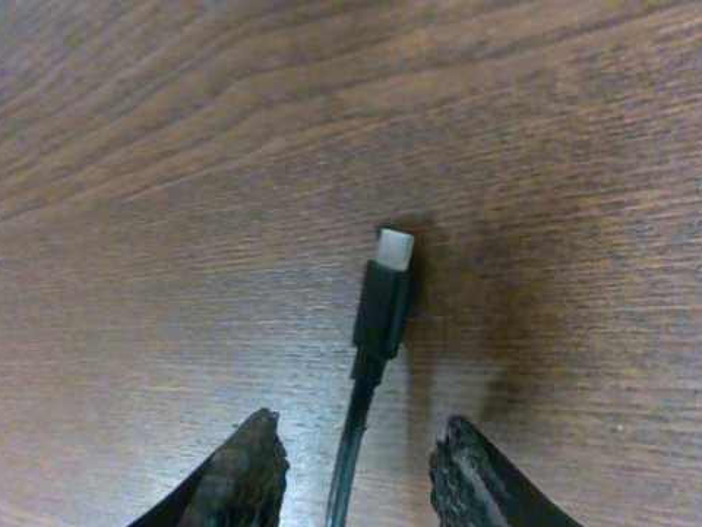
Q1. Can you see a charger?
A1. Yes.

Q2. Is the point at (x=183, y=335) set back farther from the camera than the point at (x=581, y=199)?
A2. Yes.

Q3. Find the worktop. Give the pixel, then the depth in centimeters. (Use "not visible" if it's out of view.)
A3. (x=660, y=174), 7.5 cm

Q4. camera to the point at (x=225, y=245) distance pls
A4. Depth: 13.3 cm.

